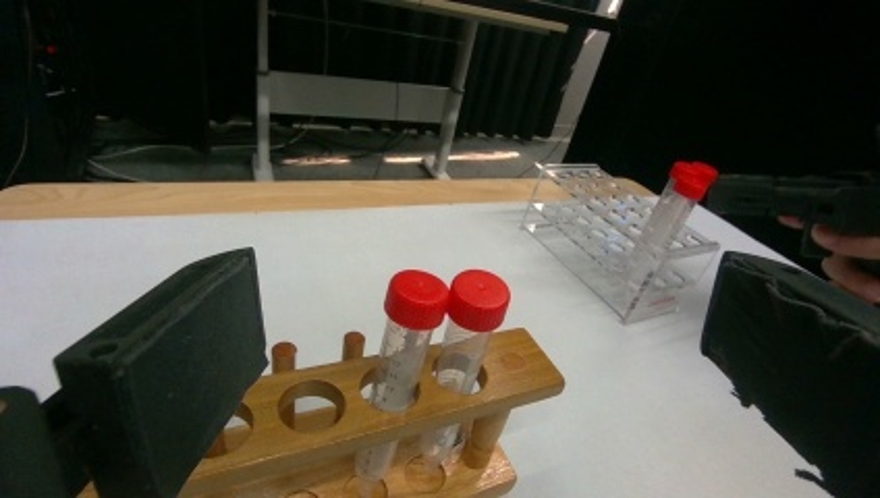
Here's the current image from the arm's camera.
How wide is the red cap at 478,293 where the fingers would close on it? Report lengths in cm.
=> 2.0cm.
